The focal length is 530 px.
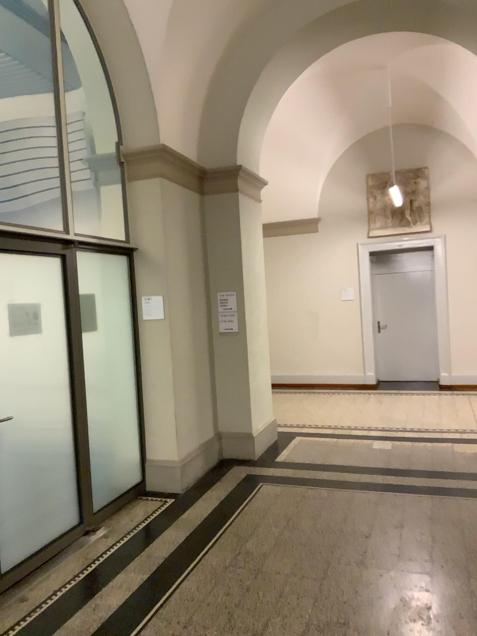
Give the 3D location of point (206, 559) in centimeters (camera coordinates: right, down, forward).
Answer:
(-20, 159, 341)

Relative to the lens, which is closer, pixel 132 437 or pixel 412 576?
pixel 412 576

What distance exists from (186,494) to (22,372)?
6.13 feet

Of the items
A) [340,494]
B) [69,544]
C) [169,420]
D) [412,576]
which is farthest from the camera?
[169,420]

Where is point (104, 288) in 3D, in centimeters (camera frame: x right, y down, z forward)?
(-109, -19, 434)

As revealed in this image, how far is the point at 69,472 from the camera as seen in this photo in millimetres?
3836

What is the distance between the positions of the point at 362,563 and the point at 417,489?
52.4 inches

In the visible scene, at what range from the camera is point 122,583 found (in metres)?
3.18

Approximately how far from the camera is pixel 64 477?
378 cm

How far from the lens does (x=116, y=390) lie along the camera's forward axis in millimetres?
4473

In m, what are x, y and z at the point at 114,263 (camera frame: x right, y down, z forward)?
(-1.04, -0.40, 4.49)

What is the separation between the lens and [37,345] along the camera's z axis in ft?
11.7

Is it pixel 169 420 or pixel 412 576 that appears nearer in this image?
pixel 412 576

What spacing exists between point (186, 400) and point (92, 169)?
2.28m

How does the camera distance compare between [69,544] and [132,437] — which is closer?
[69,544]

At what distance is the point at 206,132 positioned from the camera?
16.1 feet

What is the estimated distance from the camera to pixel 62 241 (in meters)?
3.80

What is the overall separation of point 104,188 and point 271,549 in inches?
130

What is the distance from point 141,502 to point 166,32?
390cm

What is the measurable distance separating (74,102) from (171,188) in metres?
1.13

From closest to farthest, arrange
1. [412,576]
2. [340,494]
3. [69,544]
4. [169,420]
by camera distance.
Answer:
1. [412,576]
2. [69,544]
3. [340,494]
4. [169,420]

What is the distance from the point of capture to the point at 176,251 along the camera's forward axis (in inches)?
191

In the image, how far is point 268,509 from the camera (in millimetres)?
4121
